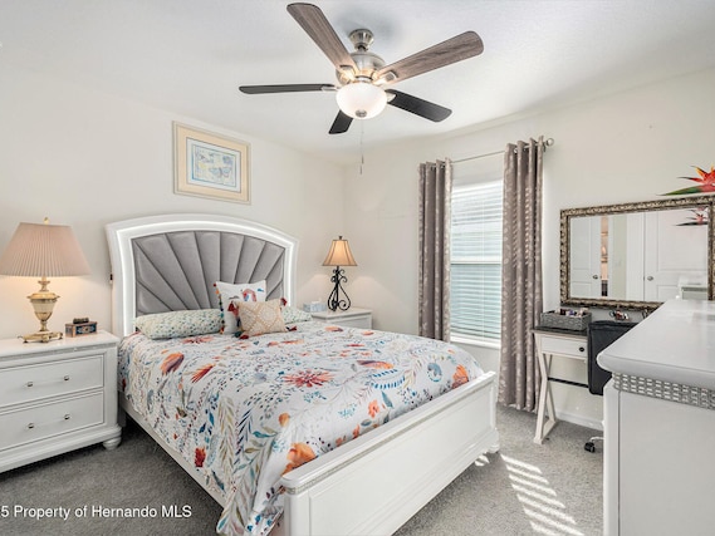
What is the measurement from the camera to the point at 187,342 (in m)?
2.52

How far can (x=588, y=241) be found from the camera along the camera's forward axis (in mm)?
2829

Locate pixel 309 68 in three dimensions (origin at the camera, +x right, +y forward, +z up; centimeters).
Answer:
(-31, 242, 130)

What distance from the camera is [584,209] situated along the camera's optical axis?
2.84 meters

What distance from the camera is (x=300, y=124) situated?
11.2ft

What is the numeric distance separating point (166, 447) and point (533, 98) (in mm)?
3446

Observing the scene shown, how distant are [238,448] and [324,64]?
2.23 metres

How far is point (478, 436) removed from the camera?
2.22 metres

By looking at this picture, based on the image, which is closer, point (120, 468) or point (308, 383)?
point (308, 383)

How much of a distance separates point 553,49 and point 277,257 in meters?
2.85

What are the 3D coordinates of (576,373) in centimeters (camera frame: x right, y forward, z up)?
(172, 287, -83)

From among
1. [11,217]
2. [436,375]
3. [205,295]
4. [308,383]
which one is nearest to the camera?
[308,383]

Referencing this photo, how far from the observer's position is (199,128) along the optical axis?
3367mm

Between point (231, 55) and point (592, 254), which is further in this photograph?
point (592, 254)

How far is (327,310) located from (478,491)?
2.48 metres

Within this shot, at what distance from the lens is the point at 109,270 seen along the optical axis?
2.90 m

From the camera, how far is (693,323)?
1150 millimetres

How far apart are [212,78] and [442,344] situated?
2.41 metres

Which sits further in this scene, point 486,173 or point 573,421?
point 486,173

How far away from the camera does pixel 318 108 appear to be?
10.1 ft

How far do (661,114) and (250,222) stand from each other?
134 inches

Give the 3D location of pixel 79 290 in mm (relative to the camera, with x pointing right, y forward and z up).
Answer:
(-2035, 2755, -167)

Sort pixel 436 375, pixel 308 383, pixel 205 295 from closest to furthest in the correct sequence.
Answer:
1. pixel 308 383
2. pixel 436 375
3. pixel 205 295
